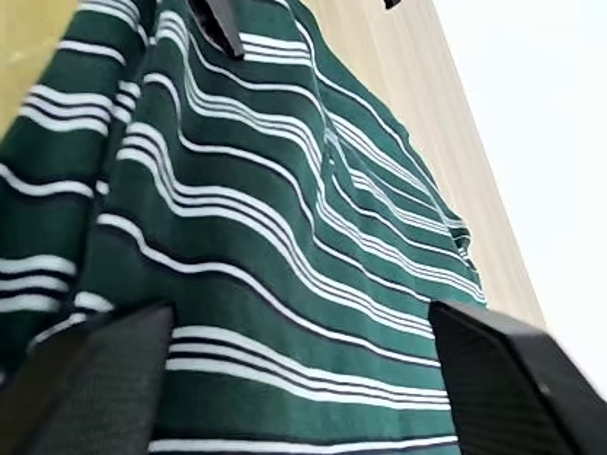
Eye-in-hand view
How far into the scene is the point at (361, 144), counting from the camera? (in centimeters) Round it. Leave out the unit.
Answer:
27
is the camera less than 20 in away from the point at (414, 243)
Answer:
yep
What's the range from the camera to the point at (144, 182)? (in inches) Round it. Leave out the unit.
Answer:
4
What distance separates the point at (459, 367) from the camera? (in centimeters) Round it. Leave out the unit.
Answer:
9
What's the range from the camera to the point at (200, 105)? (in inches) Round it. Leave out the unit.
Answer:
6
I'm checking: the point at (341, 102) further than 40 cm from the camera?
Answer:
nope
